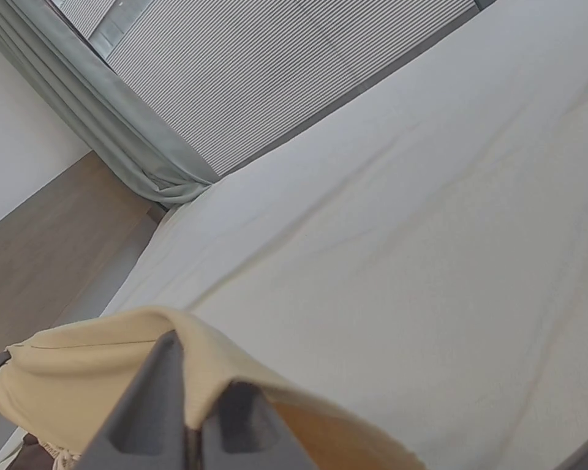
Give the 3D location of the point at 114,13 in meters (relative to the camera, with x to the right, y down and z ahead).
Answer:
(-0.712, -0.927, 0.972)

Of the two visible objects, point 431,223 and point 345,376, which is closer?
point 345,376

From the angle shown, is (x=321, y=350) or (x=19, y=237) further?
(x=19, y=237)

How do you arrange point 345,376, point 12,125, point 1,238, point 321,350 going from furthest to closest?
point 12,125, point 1,238, point 321,350, point 345,376

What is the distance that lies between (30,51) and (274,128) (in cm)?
115.7

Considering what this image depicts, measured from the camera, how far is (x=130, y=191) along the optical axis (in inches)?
52.15

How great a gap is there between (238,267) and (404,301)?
1.290 feet

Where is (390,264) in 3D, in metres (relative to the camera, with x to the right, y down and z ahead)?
(0.136, 0.043, 0.468)

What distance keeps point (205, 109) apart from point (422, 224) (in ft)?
3.54

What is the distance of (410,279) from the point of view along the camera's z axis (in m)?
0.43

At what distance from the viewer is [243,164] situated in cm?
139.7

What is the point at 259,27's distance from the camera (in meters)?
1.03

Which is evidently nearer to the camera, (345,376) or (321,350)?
(345,376)

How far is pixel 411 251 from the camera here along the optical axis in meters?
0.46

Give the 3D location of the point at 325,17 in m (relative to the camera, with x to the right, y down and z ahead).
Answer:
(0.159, -0.762, 1.007)

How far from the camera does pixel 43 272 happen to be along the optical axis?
0.88 metres

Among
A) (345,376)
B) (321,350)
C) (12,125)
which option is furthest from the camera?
(12,125)

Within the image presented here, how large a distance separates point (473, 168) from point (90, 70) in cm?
133.9

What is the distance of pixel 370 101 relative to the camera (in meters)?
0.94

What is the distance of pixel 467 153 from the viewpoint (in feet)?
1.68

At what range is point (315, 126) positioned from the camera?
108.8 cm

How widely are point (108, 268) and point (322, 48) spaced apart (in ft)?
3.89

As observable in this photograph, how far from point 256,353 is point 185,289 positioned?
352 millimetres
